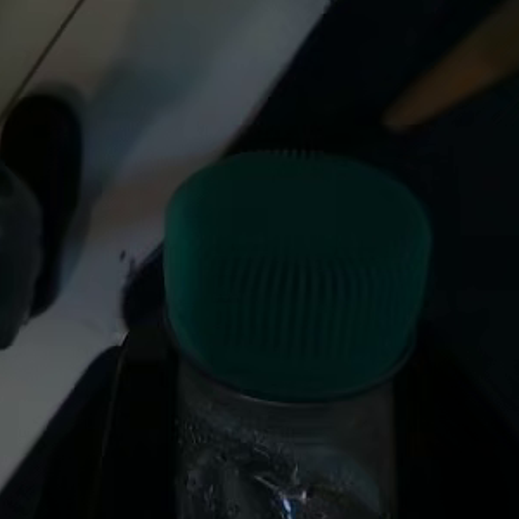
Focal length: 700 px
- Not the length, the width: how wide is the green ribbed cap near (294, 255)?
- ~3.0 cm
- Work out how far the green ribbed cap near (294, 255) is from the camera's viewpoint.
- ~7.7 cm
